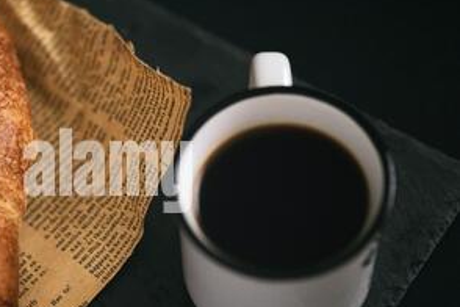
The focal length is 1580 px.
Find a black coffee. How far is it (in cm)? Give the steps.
Position in the image: (282, 198)
Opposite edges: (199, 198), (366, 198)
Size in pixels = 366 - 199 = 167 px
Physical size ≈ 6.4 cm
Distance from the camera = focal length · physical size / size in pixels = 1580 · 6.4 / 167 = 60.6 cm
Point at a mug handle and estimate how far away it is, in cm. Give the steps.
Position in the image: (269, 69)
Opposite edges: (251, 72), (290, 68)
Size in pixels = √((290 - 251)² + (72 - 68)²) = 39 px
Physical size ≈ 1.5 cm
Distance from the camera = focal length · physical size / size in pixels = 1580 · 1.5 / 39 = 60.8 cm
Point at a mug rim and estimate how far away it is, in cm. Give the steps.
Position in the image: (345, 251)
Opposite edges: (251, 278), (345, 102)
Size in pixels = √((345 - 251)² + (278 - 102)²) = 200 px
Physical size ≈ 7.2 cm
Distance from the camera = focal length · physical size / size in pixels = 1580 · 7.2 / 200 = 56.9 cm
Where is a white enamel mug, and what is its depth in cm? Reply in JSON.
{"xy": [252, 284], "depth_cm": 57.6}
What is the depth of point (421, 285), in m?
0.653
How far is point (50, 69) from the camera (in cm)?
71.8
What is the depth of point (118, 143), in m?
0.691
